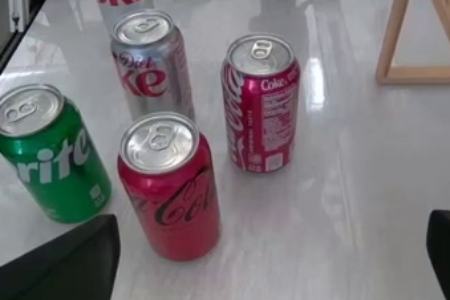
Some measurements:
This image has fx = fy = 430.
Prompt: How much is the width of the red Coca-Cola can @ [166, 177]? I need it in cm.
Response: ~6 centimetres

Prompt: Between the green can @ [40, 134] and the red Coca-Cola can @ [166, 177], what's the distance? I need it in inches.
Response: ~4 inches

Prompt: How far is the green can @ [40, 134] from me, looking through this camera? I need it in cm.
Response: ~31 centimetres

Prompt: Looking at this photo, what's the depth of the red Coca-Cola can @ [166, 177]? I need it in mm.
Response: ~279 millimetres

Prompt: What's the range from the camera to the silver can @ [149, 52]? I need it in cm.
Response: ~37 centimetres

